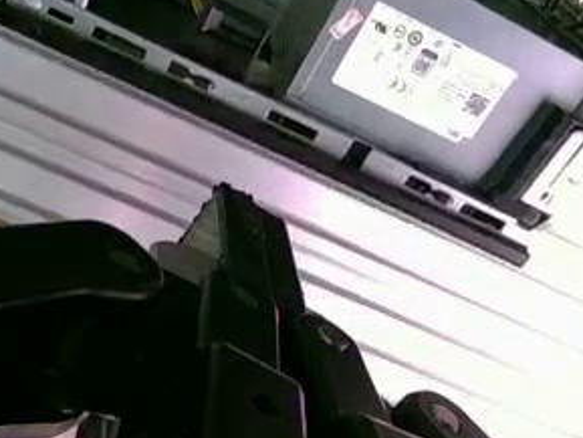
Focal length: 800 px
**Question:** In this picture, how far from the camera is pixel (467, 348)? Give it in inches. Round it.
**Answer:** 27

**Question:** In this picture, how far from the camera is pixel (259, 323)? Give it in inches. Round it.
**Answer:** 5

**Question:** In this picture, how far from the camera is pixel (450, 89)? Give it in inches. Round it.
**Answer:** 16

